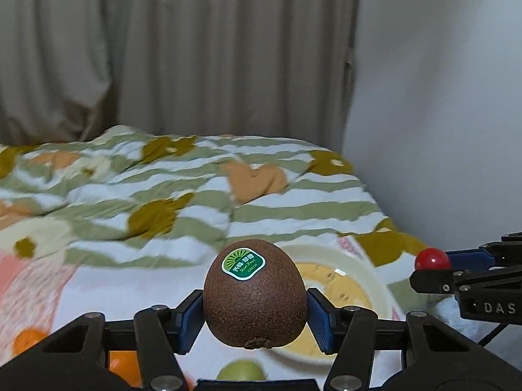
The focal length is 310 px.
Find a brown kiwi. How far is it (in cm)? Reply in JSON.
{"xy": [264, 309], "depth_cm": 12.7}
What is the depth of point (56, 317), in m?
0.332
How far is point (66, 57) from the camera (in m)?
0.935
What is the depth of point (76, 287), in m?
0.380
